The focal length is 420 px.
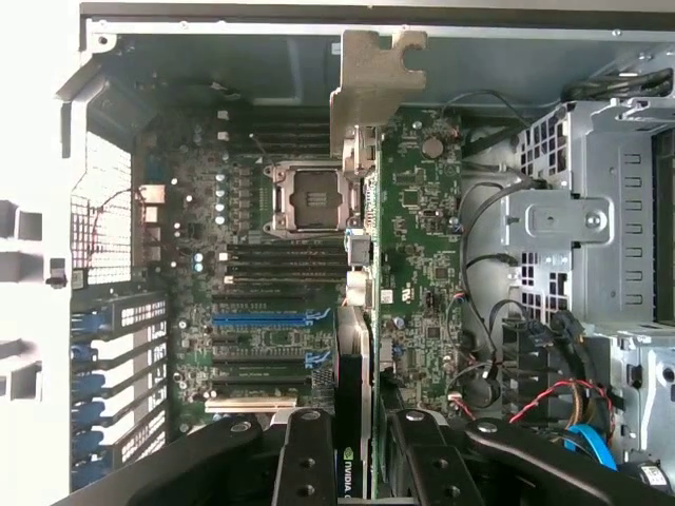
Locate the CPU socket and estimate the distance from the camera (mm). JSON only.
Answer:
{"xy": [312, 197], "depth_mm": 403}

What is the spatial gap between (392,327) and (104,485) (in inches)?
13.60

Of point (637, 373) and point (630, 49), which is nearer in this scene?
point (630, 49)

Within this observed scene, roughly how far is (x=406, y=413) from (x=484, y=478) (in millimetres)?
24

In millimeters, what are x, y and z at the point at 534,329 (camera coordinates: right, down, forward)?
(154, 56, 322)

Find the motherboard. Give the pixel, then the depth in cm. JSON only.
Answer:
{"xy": [264, 348], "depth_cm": 40.3}

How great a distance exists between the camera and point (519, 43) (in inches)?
10.91

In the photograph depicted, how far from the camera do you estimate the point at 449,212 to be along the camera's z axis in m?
0.409

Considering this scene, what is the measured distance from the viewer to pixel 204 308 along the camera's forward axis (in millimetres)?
403

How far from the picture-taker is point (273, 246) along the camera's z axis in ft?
1.316

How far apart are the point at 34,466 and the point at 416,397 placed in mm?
388

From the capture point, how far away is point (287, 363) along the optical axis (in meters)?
0.402

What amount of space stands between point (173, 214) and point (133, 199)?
0.040 metres

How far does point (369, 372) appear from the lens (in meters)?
0.130

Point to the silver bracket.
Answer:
(374, 89)

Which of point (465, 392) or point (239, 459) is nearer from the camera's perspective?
point (239, 459)

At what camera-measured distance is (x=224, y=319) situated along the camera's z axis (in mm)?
400

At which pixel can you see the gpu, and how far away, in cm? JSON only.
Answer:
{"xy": [357, 370], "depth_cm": 12.9}

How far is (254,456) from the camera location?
95mm

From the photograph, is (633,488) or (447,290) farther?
(447,290)

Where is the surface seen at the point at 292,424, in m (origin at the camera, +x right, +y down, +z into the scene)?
(-0.011, 0.041, 0.102)
